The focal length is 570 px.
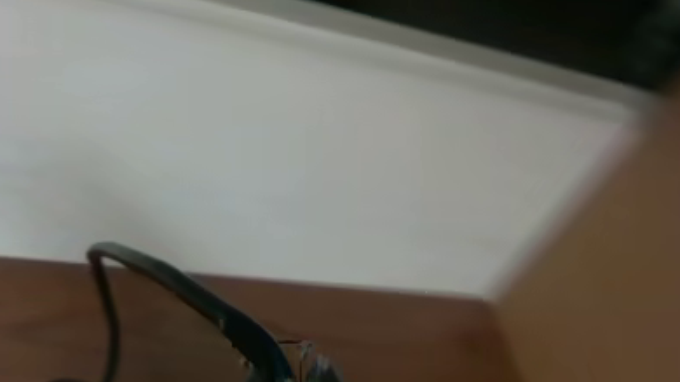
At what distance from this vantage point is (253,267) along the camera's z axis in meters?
0.756

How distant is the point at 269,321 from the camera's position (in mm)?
745

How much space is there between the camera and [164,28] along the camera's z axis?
1.676ft

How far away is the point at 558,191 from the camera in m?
0.786

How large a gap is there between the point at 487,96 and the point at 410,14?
0.406 ft

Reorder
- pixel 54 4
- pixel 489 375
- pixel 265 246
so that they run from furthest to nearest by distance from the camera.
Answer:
pixel 489 375 → pixel 265 246 → pixel 54 4

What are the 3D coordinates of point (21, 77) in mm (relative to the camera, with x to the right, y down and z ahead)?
(-298, -107, 505)

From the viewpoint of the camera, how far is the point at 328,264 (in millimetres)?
787

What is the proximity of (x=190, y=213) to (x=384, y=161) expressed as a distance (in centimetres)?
23.9

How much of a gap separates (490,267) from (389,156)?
30.7 centimetres

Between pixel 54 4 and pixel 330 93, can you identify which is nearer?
pixel 54 4

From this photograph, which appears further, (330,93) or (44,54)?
(330,93)

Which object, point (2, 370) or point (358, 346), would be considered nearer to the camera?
point (2, 370)

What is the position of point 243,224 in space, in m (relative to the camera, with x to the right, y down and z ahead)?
(-0.122, 0.041, 0.696)

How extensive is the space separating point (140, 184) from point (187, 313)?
18.8 cm

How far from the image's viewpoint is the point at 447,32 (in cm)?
65.6

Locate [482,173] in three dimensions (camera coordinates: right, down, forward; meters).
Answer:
(0.175, -0.021, 0.730)

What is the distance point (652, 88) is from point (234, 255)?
560 mm

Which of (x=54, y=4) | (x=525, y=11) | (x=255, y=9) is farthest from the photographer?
(x=525, y=11)

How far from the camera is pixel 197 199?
2.142ft

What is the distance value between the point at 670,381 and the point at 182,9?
26.01 inches

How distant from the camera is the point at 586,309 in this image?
2.571 ft

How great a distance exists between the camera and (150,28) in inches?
19.98
